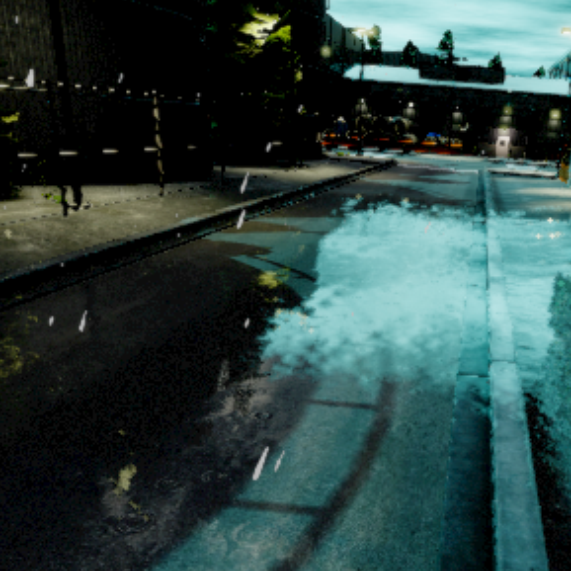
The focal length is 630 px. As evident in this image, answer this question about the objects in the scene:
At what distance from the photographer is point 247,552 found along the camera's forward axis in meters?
4.38

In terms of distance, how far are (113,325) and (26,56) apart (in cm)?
1658

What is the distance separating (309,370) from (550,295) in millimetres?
7151

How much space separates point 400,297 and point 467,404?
16.0ft

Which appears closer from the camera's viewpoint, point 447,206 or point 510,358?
point 510,358

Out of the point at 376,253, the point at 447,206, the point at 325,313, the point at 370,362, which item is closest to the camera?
the point at 370,362

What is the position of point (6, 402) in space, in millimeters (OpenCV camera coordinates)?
(-2729, 1236, 6989)

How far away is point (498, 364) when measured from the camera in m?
7.22

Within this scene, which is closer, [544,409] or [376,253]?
[544,409]

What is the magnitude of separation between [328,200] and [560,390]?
18.6m

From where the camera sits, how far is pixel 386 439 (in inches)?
236

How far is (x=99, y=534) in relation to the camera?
468 centimetres

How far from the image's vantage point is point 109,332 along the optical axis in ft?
30.2

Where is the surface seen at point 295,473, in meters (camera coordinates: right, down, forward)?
(0.09, 1.64, 5.42)

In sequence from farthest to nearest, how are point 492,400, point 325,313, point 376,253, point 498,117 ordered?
1. point 498,117
2. point 376,253
3. point 325,313
4. point 492,400

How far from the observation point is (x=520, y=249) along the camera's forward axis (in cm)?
1780

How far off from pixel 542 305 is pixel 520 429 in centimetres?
700

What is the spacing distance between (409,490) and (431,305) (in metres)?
6.19

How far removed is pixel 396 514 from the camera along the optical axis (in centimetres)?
474

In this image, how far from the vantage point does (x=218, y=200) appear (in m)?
23.6

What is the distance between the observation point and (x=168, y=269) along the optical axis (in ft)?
42.8

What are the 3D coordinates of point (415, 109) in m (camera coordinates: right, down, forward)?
(16.83, -21.65, 81.95)
